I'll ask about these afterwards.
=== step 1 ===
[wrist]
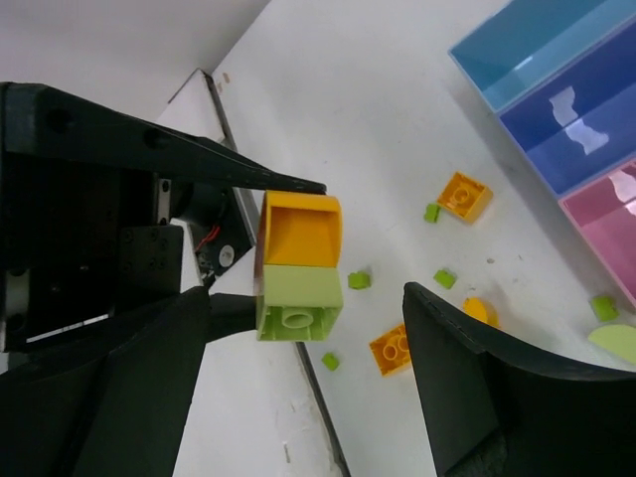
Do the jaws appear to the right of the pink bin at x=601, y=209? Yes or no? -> no
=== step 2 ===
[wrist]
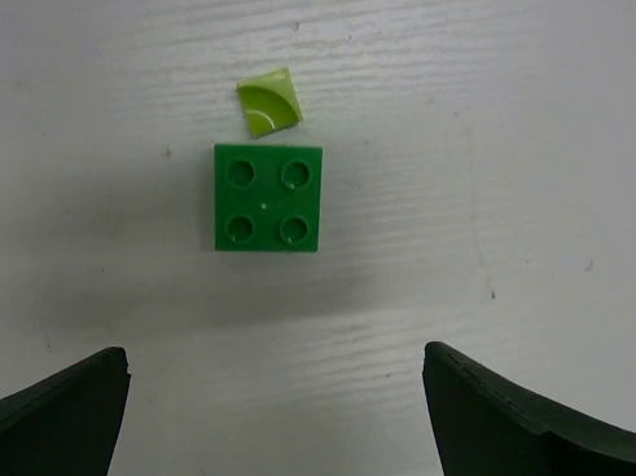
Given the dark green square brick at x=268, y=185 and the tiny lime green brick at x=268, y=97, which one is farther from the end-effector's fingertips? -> tiny lime green brick
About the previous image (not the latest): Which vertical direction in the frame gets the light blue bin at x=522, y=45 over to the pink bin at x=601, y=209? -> down
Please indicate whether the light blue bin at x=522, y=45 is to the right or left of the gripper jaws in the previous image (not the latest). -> right
